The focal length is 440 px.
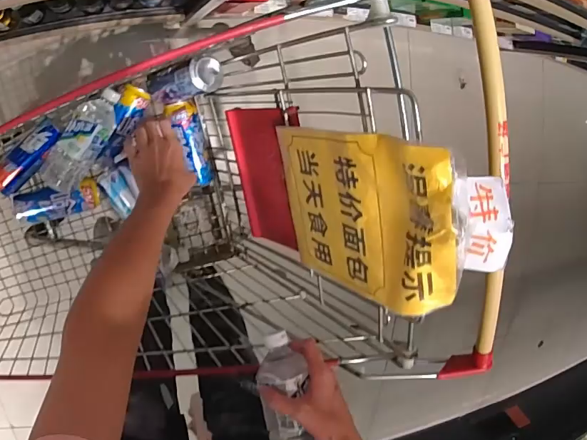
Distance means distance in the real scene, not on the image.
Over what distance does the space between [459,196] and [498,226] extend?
2.70 inches

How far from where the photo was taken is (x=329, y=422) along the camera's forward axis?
1.626ft

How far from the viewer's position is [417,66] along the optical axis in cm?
146.8

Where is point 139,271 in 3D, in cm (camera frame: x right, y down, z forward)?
(-16.2, 5.4, 44.1)

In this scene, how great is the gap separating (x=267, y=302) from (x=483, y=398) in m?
2.03

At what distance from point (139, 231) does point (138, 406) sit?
320 millimetres

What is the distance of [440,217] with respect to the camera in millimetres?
434

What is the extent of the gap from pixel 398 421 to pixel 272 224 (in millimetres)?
1805

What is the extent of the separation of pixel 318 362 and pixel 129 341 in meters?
0.26

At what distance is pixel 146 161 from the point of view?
2.081ft

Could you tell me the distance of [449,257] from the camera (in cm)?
45.5

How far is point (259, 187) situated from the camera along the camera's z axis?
0.71m

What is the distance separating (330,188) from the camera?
0.56 metres

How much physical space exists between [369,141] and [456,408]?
2206 millimetres

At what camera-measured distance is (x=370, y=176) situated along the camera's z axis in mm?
494

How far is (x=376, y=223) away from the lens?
20.19 inches

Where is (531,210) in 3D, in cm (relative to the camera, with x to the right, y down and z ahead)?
(127.2, -9.7, 205.8)

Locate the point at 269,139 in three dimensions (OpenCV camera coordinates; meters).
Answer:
(-0.031, -0.117, 0.640)
